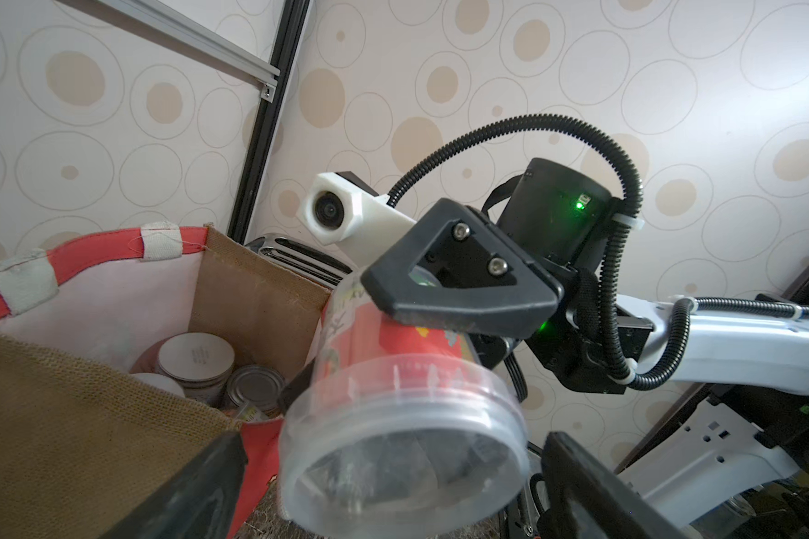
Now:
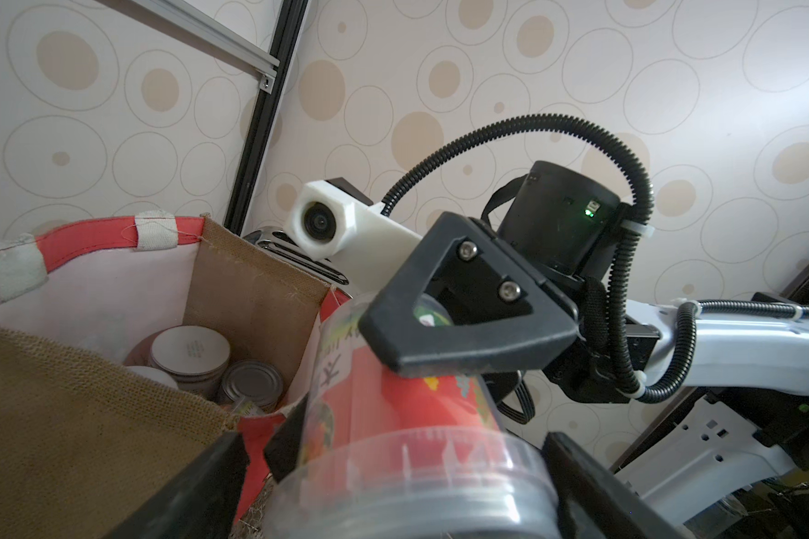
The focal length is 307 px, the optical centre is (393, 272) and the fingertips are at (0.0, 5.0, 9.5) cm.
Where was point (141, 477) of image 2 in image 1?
[149, 480]
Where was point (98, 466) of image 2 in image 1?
[108, 471]
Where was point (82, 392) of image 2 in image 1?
[92, 400]
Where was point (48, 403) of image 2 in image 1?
[63, 411]
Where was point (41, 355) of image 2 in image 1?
[54, 366]
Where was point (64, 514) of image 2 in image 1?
[76, 516]
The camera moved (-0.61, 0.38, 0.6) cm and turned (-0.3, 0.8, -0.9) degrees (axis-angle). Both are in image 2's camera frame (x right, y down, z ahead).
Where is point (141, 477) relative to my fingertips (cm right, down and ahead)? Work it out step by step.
Same point in image 1: (149, 480)
Lens distortion: small
With the camera's turn undone = (149, 480) rotated by (0.3, -0.8, 0.9) degrees = (140, 476)
Disparity in x = 140 - 141 = -1 px, too small to triangulate
Estimated depth ~ 18.2 cm
Right of the camera ~ -15.0 cm
Down from the camera ~ 11.4 cm
From the fingertips = (right, down, depth) - fingertips = (-15.0, 11.4, 18.2) - (0.0, 5.0, 9.5) = (-15.0, 6.4, 8.7) cm
Between the fingers? no
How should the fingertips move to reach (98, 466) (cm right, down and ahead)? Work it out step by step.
Same point in image 1: (108, 471)
Lens distortion: small
With the camera's turn undone = (108, 471) rotated by (0.3, -0.8, 0.9) degrees = (98, 467)
Disparity in y = 467 - 466 = 1 px, too small to triangulate
Estimated depth ~ 18.0 cm
Right of the camera ~ -17.3 cm
Down from the camera ~ 10.7 cm
From the fingertips = (right, down, depth) - fingertips = (-17.3, 10.7, 18.0) - (0.0, 5.0, 9.5) = (-17.3, 5.7, 8.5) cm
Between the fingers? no
